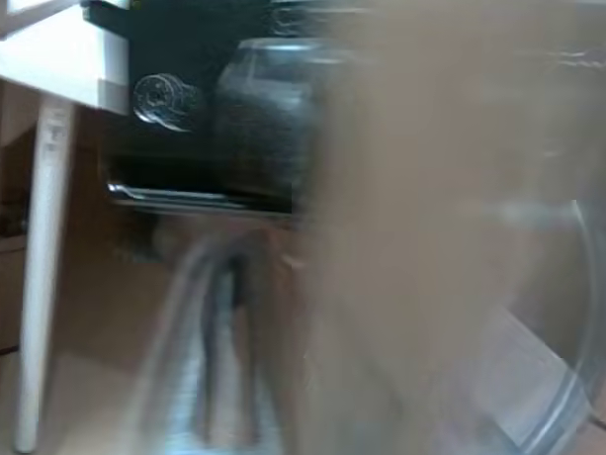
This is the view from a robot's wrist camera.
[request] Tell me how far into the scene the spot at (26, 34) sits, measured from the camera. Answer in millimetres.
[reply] The distance between the lens and the spot at (26, 34) is 742 mm.
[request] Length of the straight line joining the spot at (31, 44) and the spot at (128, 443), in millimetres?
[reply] The straight-line distance between the spot at (31, 44) and the spot at (128, 443) is 766 mm.
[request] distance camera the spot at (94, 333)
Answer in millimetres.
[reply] From the lens, the spot at (94, 333) is about 1378 mm away.
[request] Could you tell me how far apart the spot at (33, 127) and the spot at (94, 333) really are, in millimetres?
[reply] The estimated distance from the spot at (94, 333) to the spot at (33, 127) is 676 mm.
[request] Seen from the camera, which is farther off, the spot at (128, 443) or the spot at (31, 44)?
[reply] Of the two, the spot at (128, 443) and the spot at (31, 44), the farther is the spot at (128, 443).
